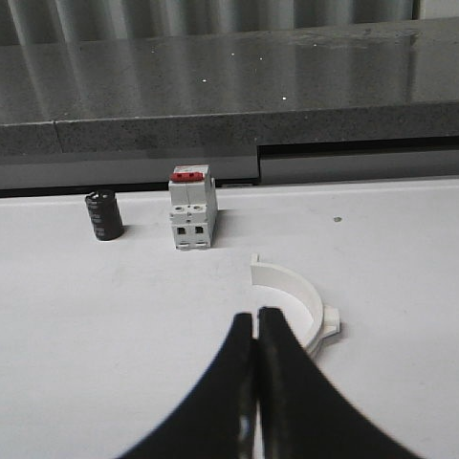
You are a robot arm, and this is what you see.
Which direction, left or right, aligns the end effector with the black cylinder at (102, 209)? Left
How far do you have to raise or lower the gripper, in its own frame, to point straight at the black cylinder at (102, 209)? 8.6 centimeters down
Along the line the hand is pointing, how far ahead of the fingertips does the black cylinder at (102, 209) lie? 34.5 centimeters
